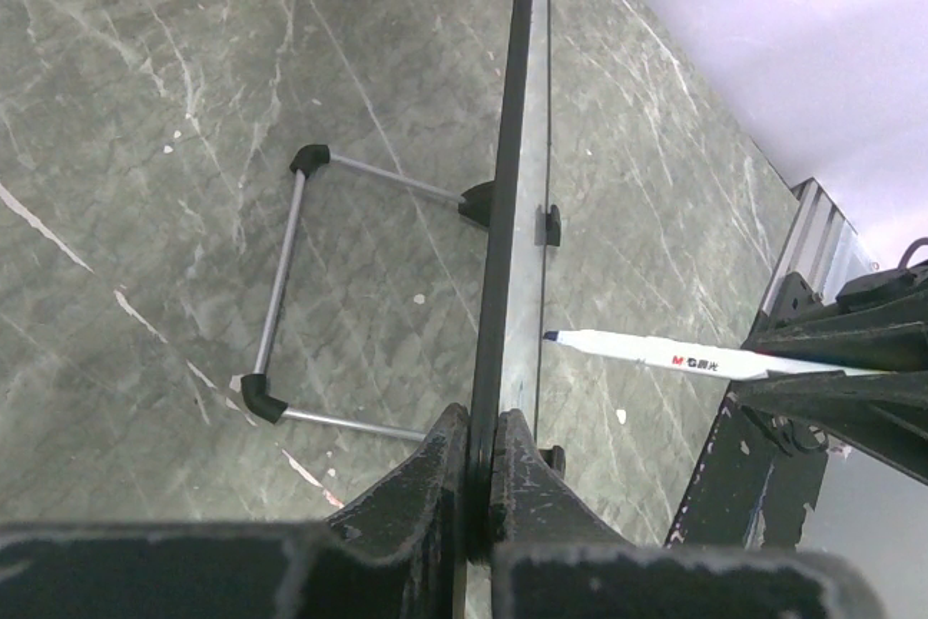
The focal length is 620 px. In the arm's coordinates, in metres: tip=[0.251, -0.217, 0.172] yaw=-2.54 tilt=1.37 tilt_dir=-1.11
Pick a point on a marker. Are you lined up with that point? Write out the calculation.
Marker: at (731, 364)
Going straight down, the gripper lands at: (290, 517)
Error right in the image ≈ 0.086 m
Error up in the image ≈ 0.033 m
Image right, in the arm's axes = (cos(yaw), sin(yaw)) = (cos(-2.54), sin(-2.54)) = (-0.824, -0.566)
Image up, in the arm's axes = (-sin(yaw), cos(yaw)) = (0.566, -0.824)
Move = error right × image right + error up × image up = 0.086 × (-0.824, -0.566) + 0.033 × (0.566, -0.824) = (-0.052, -0.076) m
Goal = tip + move = (0.251, -0.217) + (-0.052, -0.076) = (0.199, -0.293) m
Length of the move = √((-0.052)² + (-0.076)²) = 0.092 m
Lined up (within 0.02 m)? 0.092 ≥ 0.02, so no
